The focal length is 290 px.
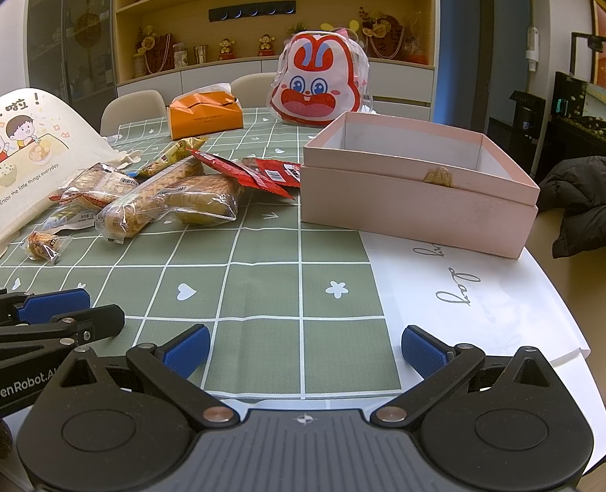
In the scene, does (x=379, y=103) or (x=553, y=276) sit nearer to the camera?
(x=553, y=276)

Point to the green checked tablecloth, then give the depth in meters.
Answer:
[262,268], 0.202 meters

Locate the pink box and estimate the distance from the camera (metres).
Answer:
(415, 193), 0.212 metres

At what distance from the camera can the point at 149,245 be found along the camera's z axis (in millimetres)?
228

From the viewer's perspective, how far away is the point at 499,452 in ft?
0.117

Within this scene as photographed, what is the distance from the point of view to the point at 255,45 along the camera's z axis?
133.6cm

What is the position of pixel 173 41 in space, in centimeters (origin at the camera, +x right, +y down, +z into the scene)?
(-75.0, -120.2, 128.6)

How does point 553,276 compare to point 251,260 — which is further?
point 553,276

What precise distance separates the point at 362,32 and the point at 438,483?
1.730 m

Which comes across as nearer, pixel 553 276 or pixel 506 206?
pixel 506 206

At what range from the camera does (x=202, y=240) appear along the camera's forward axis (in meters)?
0.231

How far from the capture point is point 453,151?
345 millimetres

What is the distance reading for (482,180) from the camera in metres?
0.188

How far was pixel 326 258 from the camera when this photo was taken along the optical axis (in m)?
0.211

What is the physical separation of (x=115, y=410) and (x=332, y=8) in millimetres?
1776

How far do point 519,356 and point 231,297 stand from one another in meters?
0.158

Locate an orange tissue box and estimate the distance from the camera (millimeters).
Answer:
[205, 119], 536 millimeters

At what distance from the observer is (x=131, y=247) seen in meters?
0.226

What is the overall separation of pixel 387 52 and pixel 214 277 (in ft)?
5.442

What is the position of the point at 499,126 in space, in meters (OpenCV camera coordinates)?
(1.459, -0.917, 1.707)

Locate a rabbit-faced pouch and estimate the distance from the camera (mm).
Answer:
(317, 87), 526 mm
